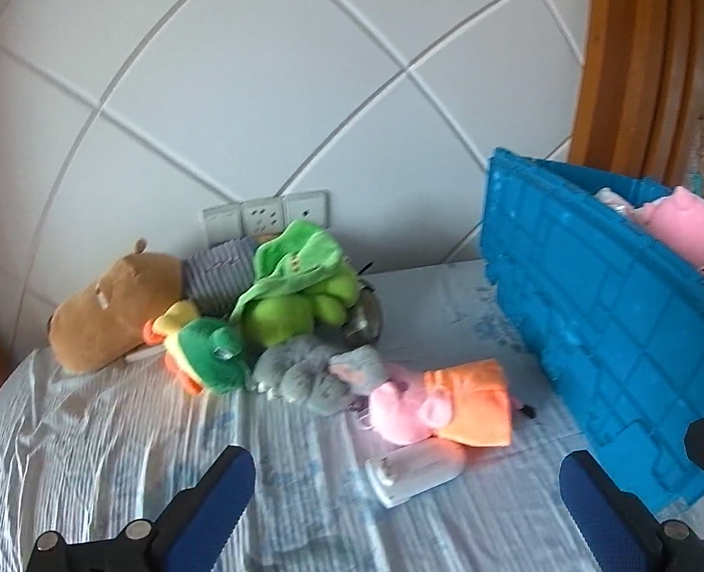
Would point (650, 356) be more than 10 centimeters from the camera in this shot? yes
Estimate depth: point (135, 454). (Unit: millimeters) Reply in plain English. The camera is separated from point (135, 454) by 415 millimeters.
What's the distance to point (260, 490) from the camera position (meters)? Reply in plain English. Relative to the camera, point (260, 490) sits at a depth of 0.378 meters.
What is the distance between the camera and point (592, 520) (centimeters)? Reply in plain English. Relative to the camera, point (592, 520) sits at a depth of 6.9 centimeters.
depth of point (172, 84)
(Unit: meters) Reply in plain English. The estimated depth of point (172, 84) from the camera is 0.545 meters.
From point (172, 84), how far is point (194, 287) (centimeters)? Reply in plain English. The Euclidean distance from point (172, 84) to point (194, 287) measures 37.4 centimeters.
